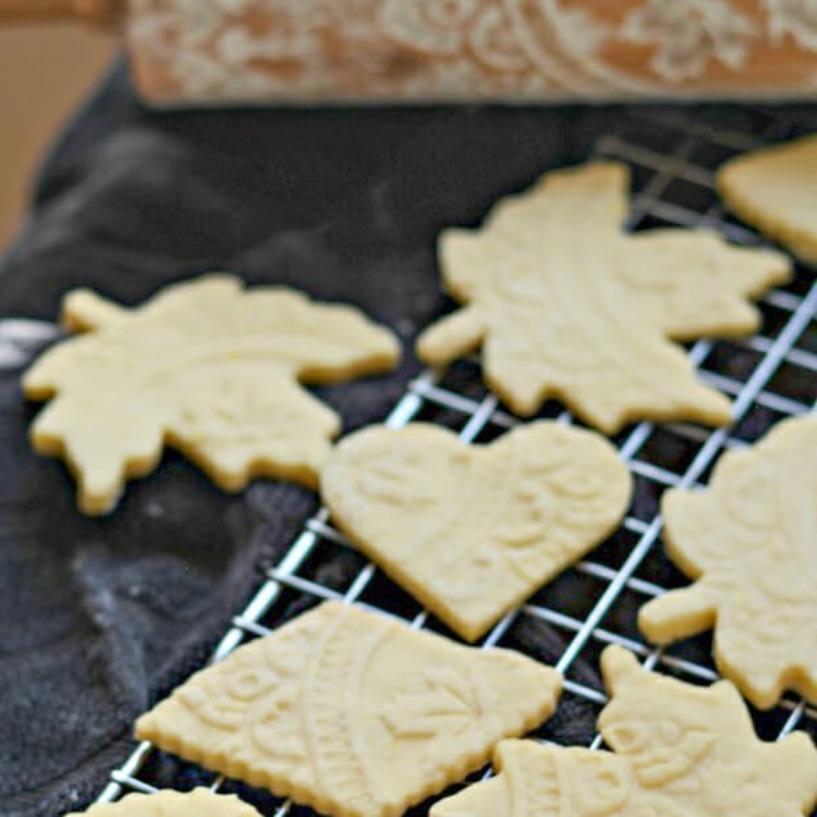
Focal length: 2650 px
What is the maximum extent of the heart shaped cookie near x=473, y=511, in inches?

About 2.3 in, I think.

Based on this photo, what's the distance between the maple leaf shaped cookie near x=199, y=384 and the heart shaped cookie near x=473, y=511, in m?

Straight line: 0.070 m.

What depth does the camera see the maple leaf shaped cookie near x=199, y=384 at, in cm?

That's 56.0 cm.

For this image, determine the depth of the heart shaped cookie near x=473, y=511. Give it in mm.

524 mm, roughly.

